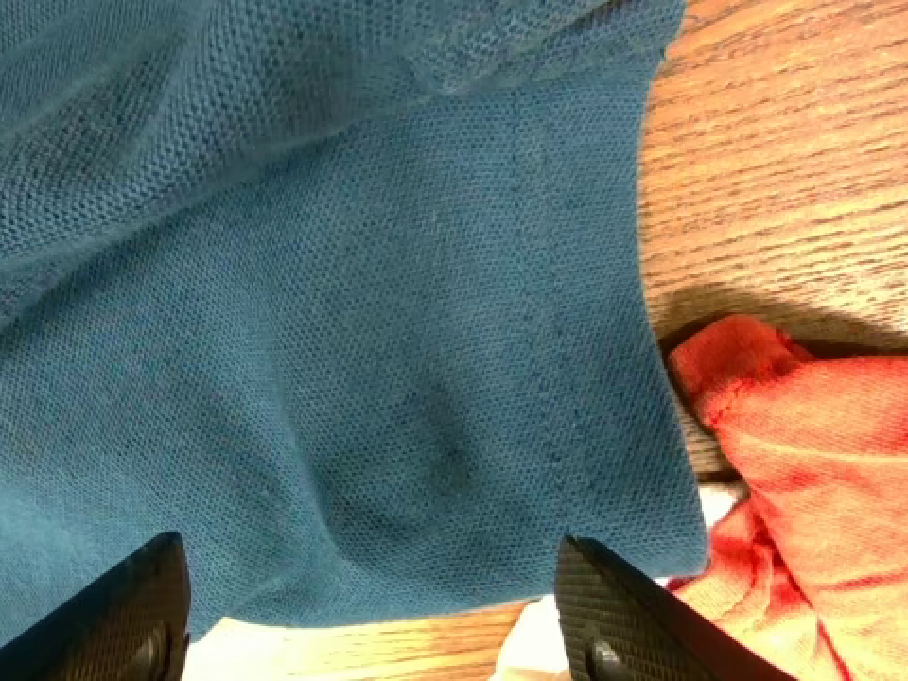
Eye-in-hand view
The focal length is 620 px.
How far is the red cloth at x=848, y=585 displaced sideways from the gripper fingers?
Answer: right by 8.9 cm
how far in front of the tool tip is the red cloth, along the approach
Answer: 1.5 cm
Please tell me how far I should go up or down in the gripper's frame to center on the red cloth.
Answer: down by 2.0 cm
